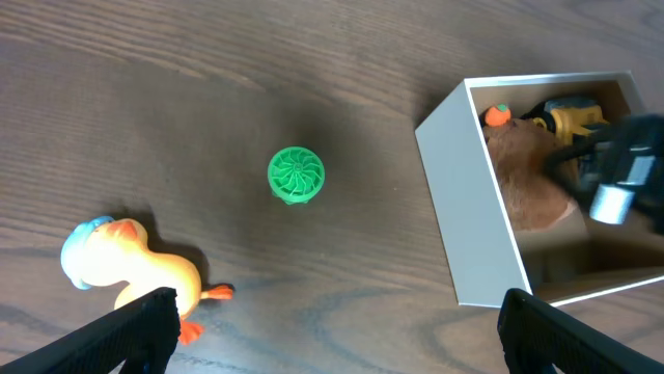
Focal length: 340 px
**If the image is given a quarter turn counterclockwise, would the yellow duck toy seen at column 107, row 256 end up below or above the green round toy seen at column 296, row 171? Return JSON.**
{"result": "below"}

**If the image is rotated 180 degrees, which side of the yellow duck toy seen at column 107, row 256 does the green round toy seen at column 296, row 171 end up on: left or right? Return JSON.**
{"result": "left"}

